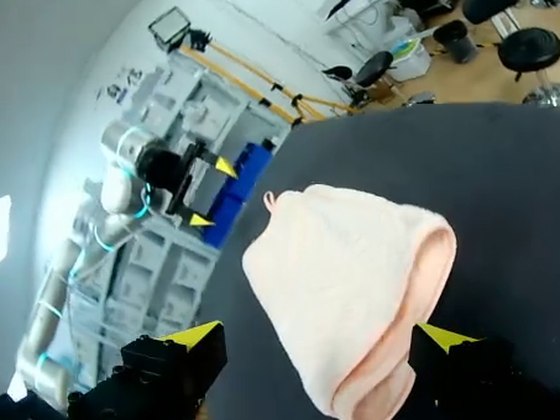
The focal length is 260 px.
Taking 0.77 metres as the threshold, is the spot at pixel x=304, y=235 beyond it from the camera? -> no
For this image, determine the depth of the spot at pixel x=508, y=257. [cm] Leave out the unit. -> 12.6
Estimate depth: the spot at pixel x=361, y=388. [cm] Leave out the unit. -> 14.8
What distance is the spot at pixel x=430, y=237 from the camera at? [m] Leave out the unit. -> 0.155
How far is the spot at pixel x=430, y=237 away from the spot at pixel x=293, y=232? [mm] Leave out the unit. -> 232
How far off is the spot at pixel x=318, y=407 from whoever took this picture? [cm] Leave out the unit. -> 17.0
